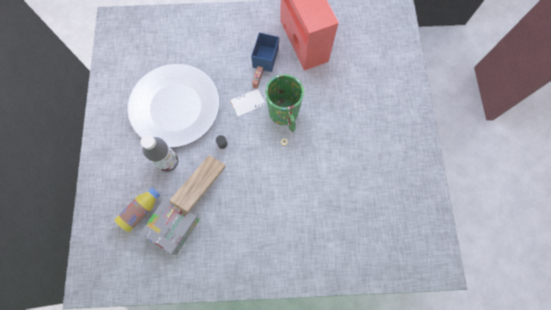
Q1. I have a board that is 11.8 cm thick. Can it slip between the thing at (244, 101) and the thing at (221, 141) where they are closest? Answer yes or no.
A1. no

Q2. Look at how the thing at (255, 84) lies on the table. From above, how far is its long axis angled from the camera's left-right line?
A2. 74 degrees

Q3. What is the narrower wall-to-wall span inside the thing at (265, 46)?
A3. 5.5 cm

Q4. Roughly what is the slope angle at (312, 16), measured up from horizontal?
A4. 0 degrees

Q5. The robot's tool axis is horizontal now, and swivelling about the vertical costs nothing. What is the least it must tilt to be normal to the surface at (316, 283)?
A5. 90 degrees

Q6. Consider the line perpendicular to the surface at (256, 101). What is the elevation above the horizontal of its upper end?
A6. 90 degrees

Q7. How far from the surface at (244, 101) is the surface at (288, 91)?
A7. 13.1 cm

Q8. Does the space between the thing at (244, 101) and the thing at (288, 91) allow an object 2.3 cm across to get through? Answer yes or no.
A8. no

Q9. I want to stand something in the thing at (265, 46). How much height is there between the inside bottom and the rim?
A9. 5.9 cm

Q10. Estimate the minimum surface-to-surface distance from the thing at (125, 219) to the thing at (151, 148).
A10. 5.1 cm

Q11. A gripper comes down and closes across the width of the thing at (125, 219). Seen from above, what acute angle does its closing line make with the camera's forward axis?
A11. 49 degrees

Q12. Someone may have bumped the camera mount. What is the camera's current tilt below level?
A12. 73 degrees

